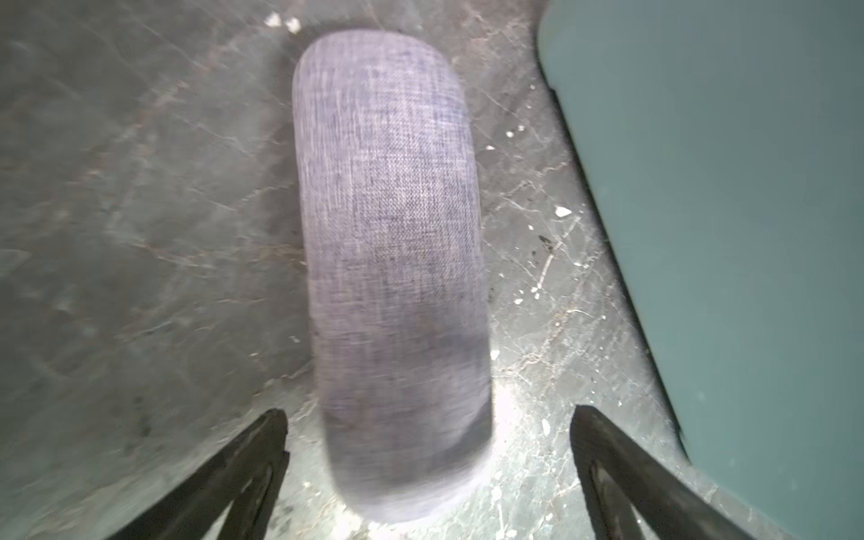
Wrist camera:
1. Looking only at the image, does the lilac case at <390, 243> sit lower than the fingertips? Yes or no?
No.
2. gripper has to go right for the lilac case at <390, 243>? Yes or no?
no
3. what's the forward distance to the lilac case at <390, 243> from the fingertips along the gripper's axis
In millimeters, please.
Around 21mm forward.
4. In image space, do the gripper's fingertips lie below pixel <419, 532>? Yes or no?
No.
